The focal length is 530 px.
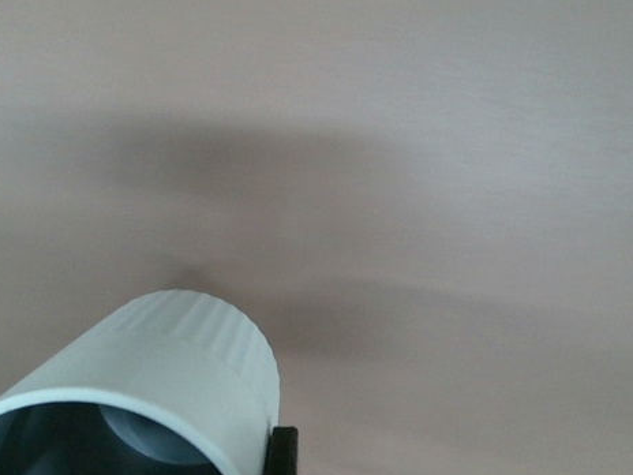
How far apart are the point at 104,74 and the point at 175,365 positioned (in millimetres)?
190

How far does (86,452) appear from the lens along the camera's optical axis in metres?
0.184

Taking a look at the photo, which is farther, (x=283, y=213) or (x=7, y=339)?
(x=7, y=339)

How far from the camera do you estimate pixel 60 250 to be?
0.288 meters

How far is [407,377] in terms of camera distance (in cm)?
28.6

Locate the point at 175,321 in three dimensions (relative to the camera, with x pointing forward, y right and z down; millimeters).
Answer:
(166, -45, 27)

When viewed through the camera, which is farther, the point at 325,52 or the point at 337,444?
the point at 337,444

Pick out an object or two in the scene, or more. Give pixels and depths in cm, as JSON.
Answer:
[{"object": "cup", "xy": [154, 385], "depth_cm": 12.6}]

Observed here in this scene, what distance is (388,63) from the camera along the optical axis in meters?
0.260

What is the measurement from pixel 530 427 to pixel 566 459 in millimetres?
28

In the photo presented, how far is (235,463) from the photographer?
123 mm

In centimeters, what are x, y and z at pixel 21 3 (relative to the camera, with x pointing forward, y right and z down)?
(26.7, -15.0, -11.9)

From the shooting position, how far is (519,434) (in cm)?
28.8

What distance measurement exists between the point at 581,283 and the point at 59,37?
29.5 centimetres

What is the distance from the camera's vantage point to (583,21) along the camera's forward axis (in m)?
0.251

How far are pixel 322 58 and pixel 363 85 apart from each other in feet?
0.079

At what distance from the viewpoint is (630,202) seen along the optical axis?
0.863 feet

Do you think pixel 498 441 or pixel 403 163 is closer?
pixel 403 163
